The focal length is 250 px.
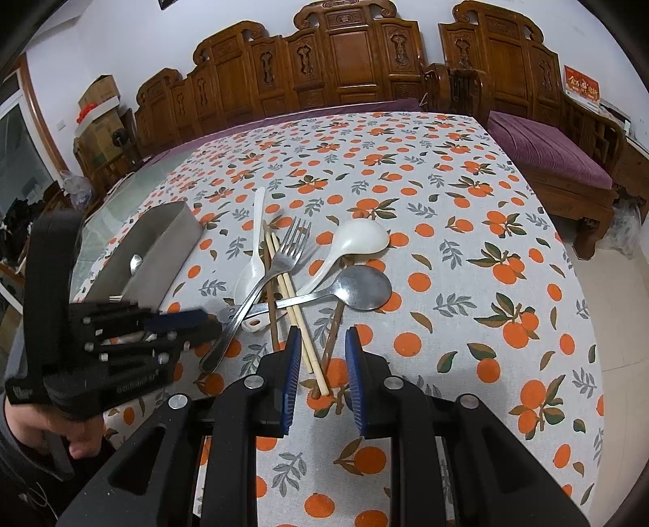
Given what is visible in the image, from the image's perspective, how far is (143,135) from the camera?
142.1cm

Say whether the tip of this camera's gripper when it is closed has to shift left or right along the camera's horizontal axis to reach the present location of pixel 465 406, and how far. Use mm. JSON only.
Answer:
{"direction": "right", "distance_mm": 45}

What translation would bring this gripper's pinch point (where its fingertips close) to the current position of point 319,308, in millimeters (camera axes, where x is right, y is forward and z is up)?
(-5, 90, 6)

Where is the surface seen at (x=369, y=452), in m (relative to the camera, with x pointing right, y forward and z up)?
(0.032, 0.136, -0.122)

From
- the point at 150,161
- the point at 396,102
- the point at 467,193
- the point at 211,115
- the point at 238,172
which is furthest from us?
the point at 150,161

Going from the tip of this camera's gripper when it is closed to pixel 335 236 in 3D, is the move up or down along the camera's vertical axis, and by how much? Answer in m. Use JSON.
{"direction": "up", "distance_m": 0.074}

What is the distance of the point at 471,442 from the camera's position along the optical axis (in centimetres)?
4.8

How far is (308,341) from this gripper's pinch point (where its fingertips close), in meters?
0.072

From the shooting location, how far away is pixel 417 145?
38.9 cm

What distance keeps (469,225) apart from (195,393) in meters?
0.331

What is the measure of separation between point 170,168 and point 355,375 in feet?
2.791

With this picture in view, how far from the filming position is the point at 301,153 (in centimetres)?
44.5

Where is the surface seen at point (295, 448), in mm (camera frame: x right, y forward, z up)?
(-20, 147, -125)

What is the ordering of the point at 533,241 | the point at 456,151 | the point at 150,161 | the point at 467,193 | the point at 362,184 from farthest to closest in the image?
the point at 150,161
the point at 456,151
the point at 362,184
the point at 467,193
the point at 533,241

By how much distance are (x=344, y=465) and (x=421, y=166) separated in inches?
15.18

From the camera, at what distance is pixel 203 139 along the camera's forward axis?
49.37 inches

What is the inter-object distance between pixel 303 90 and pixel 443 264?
1.278 metres

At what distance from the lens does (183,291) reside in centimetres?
27.0

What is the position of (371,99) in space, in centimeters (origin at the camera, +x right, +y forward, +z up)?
(23.8, 99.5, 85.8)

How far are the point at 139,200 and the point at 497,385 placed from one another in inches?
32.83

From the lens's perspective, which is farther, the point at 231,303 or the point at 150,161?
the point at 150,161

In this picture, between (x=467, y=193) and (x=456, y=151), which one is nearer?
(x=467, y=193)

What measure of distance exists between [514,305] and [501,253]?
0.206 ft

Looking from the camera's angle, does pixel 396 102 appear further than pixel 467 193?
Yes

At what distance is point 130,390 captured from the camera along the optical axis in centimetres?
8.9

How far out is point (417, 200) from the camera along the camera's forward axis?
28.7 cm

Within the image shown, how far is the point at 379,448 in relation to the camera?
137mm
